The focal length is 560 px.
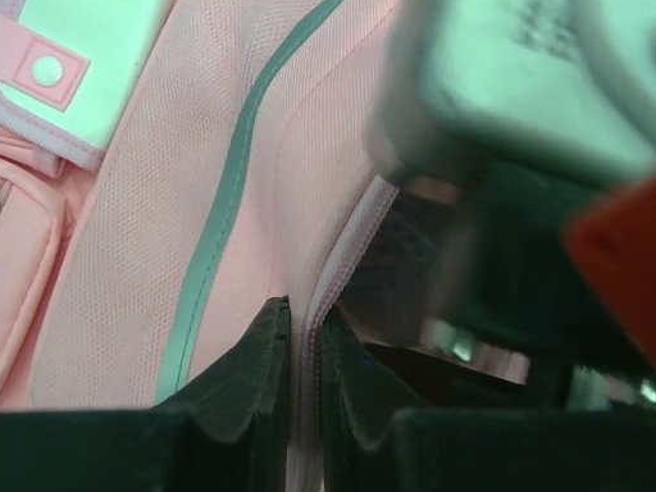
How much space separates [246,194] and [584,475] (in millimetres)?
153

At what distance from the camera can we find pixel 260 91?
177mm

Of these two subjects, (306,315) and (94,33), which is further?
(94,33)

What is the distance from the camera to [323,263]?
130mm

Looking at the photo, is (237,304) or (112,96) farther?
(112,96)

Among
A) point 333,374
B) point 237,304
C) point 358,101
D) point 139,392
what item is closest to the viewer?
point 333,374

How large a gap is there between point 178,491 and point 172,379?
17.0 centimetres

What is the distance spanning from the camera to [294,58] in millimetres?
171

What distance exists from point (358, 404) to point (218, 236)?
113mm

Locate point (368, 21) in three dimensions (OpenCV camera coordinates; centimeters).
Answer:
(1.2, -6.8, 16.8)

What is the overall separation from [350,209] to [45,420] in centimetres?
10.4

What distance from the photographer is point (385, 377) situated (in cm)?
9.3

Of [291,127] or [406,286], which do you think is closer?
[291,127]

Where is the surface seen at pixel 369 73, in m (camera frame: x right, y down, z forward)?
(0.012, -0.048, 0.155)

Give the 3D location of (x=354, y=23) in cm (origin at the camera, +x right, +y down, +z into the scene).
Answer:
(0.8, -6.8, 17.0)

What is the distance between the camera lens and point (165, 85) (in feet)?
0.71

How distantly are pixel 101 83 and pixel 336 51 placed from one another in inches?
4.71

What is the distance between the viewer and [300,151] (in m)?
0.15

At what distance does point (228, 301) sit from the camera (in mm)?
179

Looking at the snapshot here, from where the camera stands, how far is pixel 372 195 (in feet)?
0.43

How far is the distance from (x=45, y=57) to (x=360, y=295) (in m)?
0.17

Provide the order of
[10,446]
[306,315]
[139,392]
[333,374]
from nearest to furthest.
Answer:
[10,446] → [333,374] → [306,315] → [139,392]

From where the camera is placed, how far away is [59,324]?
21.5cm
